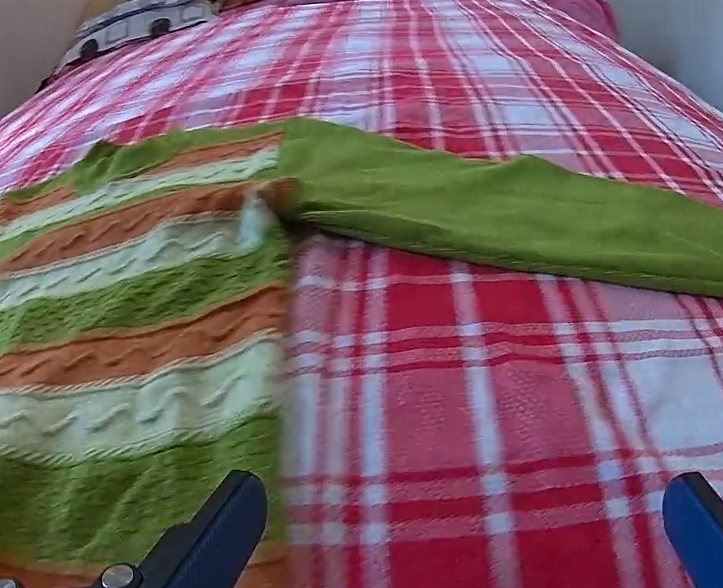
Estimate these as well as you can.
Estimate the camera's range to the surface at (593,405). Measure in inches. It's about 6.7 in away.
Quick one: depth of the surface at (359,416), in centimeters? Maybe 18.4 cm.
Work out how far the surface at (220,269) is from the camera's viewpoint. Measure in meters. 0.261 m.
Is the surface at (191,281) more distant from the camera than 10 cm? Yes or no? Yes
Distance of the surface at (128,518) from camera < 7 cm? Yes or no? No
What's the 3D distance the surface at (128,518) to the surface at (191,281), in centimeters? About 13.4 cm apart.
